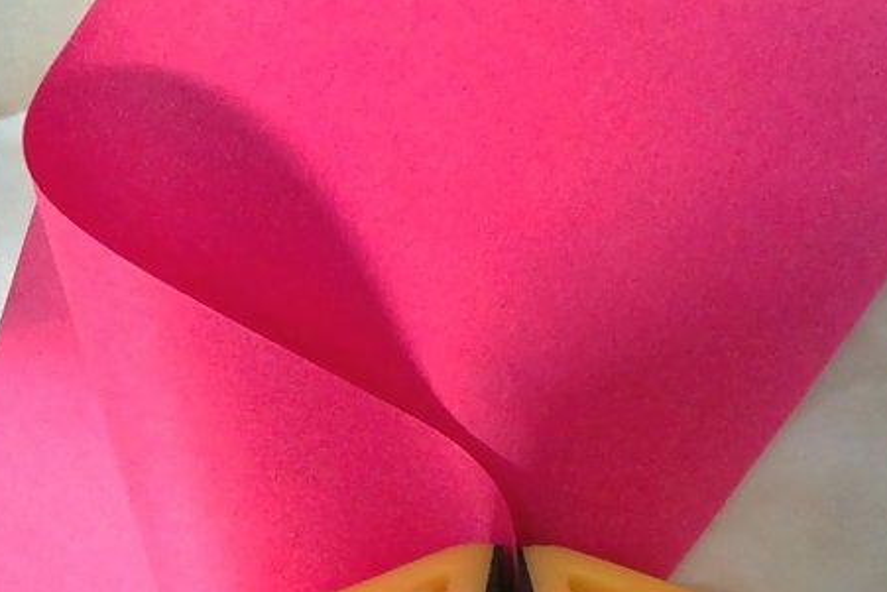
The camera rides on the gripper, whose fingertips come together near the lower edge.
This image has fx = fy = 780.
The alignment correction needed for the pink paper at (482, 152) in the tool frame is 0.3 cm to the left and 4.9 cm up.
In the pointing direction, the distance still to close between the jaws and the pink paper at (482, 152) is 1.4 cm.
